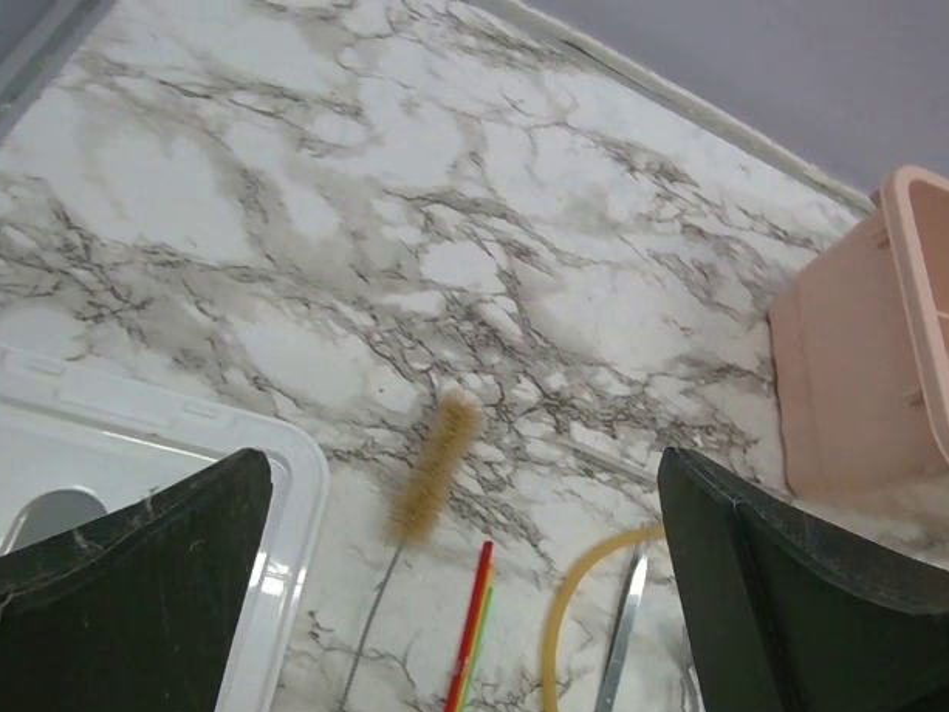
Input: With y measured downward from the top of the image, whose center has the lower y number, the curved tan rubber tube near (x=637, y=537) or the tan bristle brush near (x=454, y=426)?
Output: The tan bristle brush.
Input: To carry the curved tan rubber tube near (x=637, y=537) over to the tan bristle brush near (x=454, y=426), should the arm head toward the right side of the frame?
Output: No.
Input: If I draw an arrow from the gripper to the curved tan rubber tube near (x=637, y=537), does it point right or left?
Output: Right.
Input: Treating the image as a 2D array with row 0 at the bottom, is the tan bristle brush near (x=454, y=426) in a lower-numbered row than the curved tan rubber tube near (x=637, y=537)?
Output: No.
